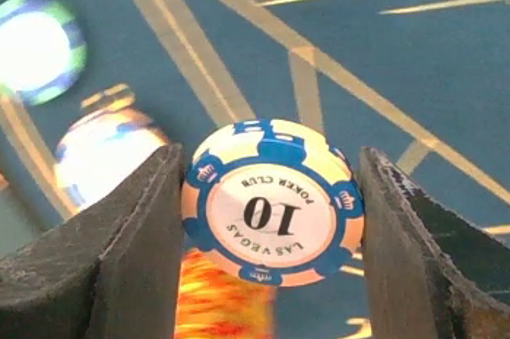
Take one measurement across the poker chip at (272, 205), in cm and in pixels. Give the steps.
True size ≈ 3.6 cm
Opposite edges: (272, 120), (272, 284)
Size in the image = 284 − 120 = 164 px
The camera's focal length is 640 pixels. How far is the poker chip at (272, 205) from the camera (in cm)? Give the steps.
Depth = focal length × true size ÷ size in the image = 640 × 3.6 ÷ 164 = 14.0 cm
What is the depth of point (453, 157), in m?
0.24
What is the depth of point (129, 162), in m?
0.24
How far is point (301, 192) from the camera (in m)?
0.13
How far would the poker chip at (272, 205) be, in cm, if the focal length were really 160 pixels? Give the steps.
Depth = focal length × true size ÷ size in the image = 160 × 3.6 ÷ 164 = 3.5 cm
